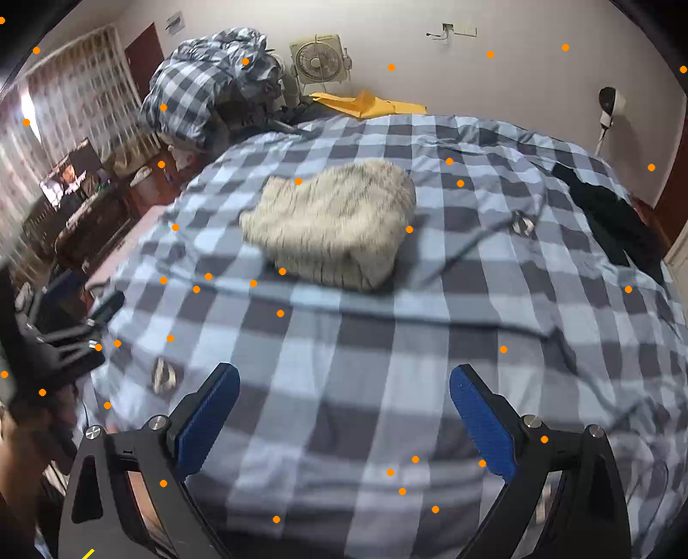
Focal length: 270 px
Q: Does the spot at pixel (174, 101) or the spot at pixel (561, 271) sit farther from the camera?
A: the spot at pixel (174, 101)
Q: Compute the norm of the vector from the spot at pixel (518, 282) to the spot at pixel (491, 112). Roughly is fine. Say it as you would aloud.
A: one hundred ninety-five centimetres
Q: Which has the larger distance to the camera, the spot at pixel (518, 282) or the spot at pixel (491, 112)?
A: the spot at pixel (491, 112)
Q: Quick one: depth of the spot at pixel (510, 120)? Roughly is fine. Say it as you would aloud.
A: one hundred forty-five centimetres
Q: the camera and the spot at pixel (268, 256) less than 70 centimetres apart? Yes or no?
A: yes
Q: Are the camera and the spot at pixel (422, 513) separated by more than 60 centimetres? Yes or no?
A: no
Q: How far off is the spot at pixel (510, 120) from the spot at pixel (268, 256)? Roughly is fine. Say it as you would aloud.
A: two hundred seventeen centimetres
